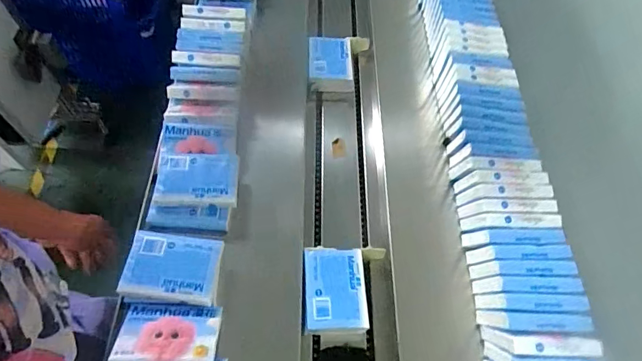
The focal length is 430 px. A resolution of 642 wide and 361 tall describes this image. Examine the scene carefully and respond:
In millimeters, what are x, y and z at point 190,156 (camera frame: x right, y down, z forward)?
(-200, -37, 661)

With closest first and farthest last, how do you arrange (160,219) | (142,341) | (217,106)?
(142,341) < (160,219) < (217,106)

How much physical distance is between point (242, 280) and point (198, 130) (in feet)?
0.805

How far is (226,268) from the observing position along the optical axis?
63.9cm

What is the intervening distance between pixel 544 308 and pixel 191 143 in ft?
1.826

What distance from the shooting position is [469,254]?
66.6cm

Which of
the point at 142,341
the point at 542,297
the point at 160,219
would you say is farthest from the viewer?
the point at 160,219

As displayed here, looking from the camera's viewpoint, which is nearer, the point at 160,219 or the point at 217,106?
the point at 160,219

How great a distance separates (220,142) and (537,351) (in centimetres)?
53.3

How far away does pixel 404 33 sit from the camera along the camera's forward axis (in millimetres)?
1053

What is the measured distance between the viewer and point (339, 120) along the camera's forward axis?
3.071ft

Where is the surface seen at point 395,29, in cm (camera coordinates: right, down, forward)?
(19.3, -39.1, 111.8)

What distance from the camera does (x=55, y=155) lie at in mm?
1572

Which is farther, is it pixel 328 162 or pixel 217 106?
pixel 328 162

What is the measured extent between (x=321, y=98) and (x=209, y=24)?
0.257 meters

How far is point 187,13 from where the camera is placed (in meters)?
0.783

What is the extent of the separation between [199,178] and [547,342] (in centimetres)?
51.9

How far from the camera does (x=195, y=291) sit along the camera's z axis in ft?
1.824

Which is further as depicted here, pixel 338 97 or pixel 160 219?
pixel 338 97

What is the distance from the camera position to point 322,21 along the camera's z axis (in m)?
1.315

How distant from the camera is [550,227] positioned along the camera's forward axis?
627 millimetres

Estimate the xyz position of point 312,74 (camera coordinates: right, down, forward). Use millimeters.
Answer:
(-17, -208, 849)

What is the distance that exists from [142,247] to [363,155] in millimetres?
573
